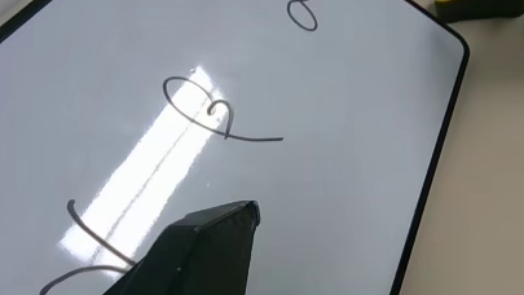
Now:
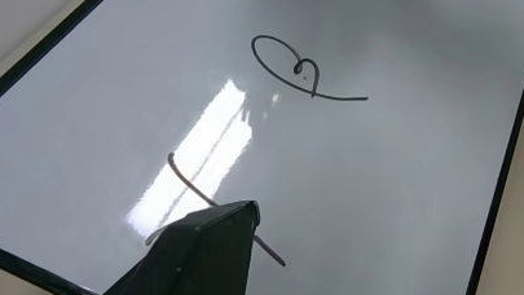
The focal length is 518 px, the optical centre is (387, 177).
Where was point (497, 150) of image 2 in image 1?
[414, 183]
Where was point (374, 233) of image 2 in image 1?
[288, 270]
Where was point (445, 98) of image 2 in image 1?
[363, 134]
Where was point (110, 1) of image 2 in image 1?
[14, 46]
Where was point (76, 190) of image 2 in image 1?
out of view
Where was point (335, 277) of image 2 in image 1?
out of view
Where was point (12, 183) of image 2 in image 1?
out of view
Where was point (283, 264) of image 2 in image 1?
out of view
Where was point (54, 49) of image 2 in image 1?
out of view
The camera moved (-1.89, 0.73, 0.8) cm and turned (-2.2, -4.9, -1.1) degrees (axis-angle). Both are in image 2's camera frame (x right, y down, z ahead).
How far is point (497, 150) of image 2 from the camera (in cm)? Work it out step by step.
Match in image 1: (414, 183)
Lens distortion: small
Without the rotation = (414, 183) rotated by (2.2, 4.9, 1.1) degrees = (459, 164)
Parallax in x = 459 − 497 = -38 px
Pixels from centre = 459 − 387 = 72 px
Depth = (focal length × move right − pixels from centre × move ahead) / parallax = (518 × (-1.89) − 72 × 0.8) / (-38) = (-979.02 − 57.6) / (-38) = -1036.62 / (-38) = 27.3 cm
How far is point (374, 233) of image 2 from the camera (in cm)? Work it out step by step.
Match in image 1: (288, 270)
Lens distortion: small
Without the rotation = (288, 270) rotated by (2.2, 4.9, 1.1) degrees = (332, 247)
Parallax in x = 332 − 374 = -42 px
Pixels from centre = 332 − 387 = -55 px
Depth = (focal length × move right − pixels from centre × move ahead) / parallax = (518 × (-1.89) − (-55) × 0.8) / (-42) = (-979.02 − (-44)) / (-42) = -935.02 / (-42) = 22.3 cm
